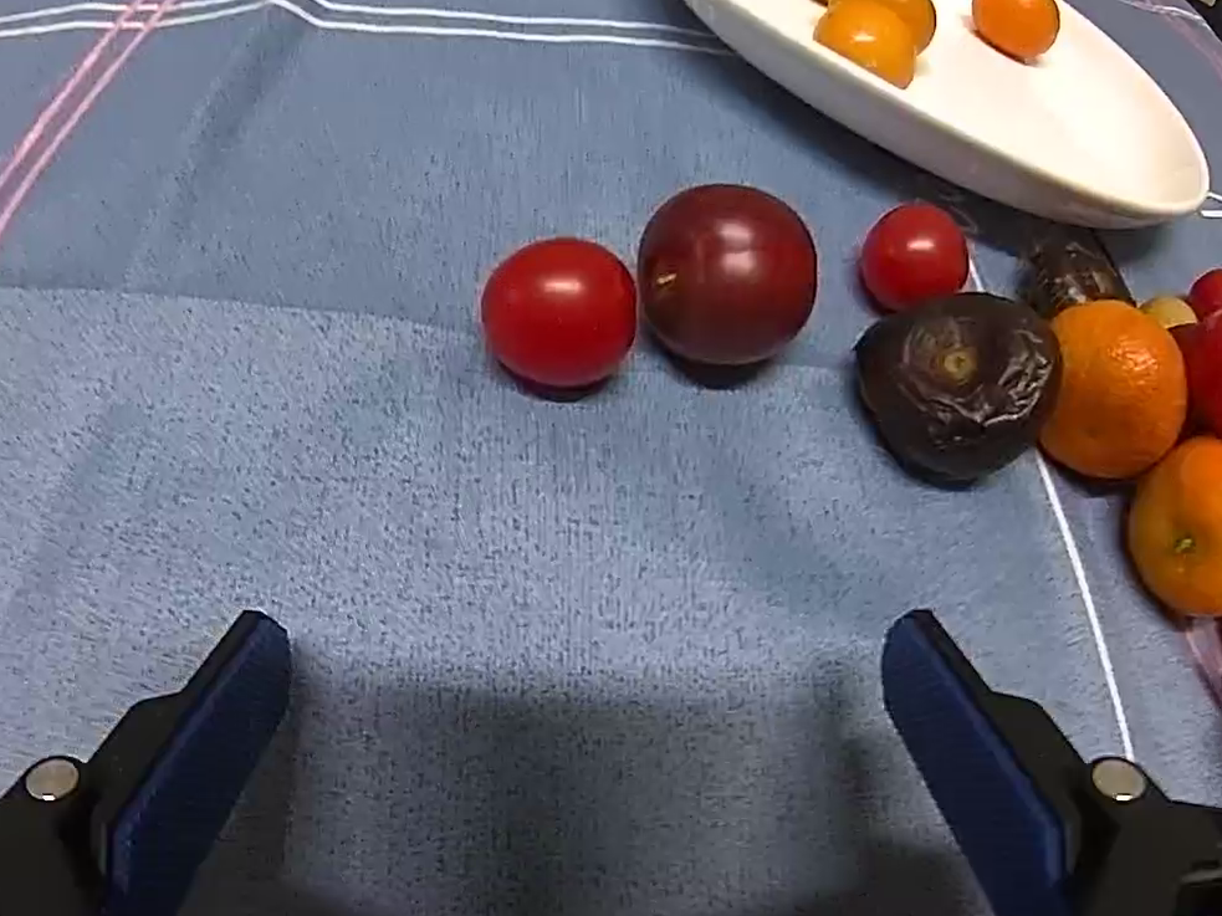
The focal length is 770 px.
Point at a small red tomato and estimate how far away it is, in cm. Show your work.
Location: (557, 310)
Endpoints: (480, 314), (635, 314)
Size in pixels = 635 - 480 = 155 px
Real size: about 3.0 cm
Distance = focal length * real size / size in pixels = 770 * 3.0 / 155 = 14.9 cm
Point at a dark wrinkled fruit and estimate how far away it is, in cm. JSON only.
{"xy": [957, 377], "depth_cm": 14.7}
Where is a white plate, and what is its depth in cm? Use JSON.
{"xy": [1075, 136], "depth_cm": 26.5}
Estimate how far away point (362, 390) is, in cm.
15.1
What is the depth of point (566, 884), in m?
0.105
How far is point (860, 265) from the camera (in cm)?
19.5
